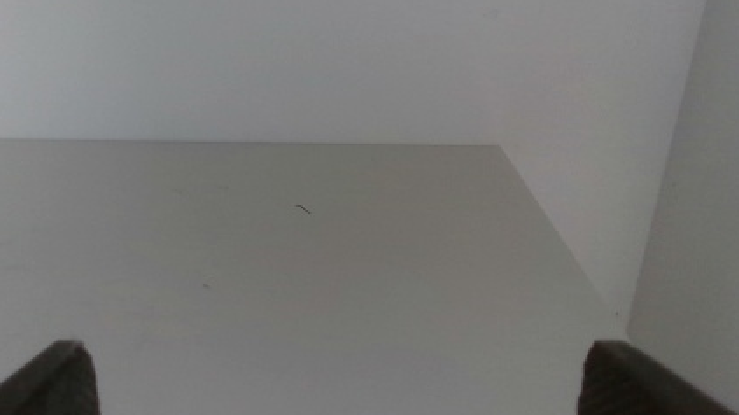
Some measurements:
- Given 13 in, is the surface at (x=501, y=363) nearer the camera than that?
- No
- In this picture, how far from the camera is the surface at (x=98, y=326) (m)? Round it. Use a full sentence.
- Looking through the camera, the surface at (x=98, y=326) is about 0.42 m away.
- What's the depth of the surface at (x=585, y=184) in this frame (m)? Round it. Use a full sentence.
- Relative to the camera, the surface at (x=585, y=184) sits at a depth of 0.71 m.
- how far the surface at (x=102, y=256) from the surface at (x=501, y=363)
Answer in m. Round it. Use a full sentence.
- The Euclidean distance from the surface at (x=102, y=256) to the surface at (x=501, y=363) measures 0.25 m.
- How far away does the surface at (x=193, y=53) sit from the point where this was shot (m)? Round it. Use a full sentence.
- In camera coordinates, the surface at (x=193, y=53) has a depth of 0.62 m.
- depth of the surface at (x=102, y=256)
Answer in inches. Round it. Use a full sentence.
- From the lens, the surface at (x=102, y=256) is about 19 in away.
